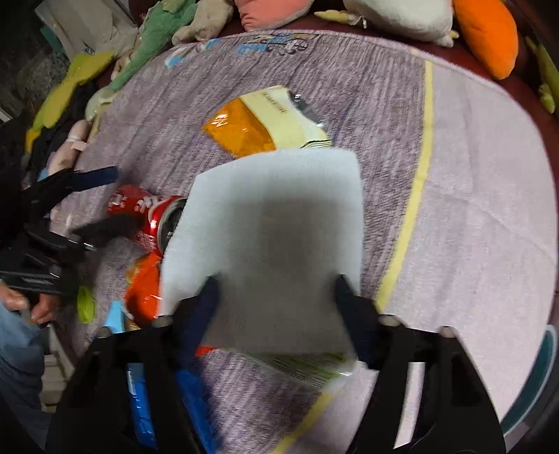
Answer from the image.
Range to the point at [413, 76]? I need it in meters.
The point at [413, 76] is at a depth of 0.186 m.
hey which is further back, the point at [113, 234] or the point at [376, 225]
Seen from the camera, of the point at [113, 234] and the point at [376, 225] the further one is the point at [376, 225].
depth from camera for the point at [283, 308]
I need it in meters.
From the viewpoint of this photo, the point at [283, 308] is 0.113 m away.
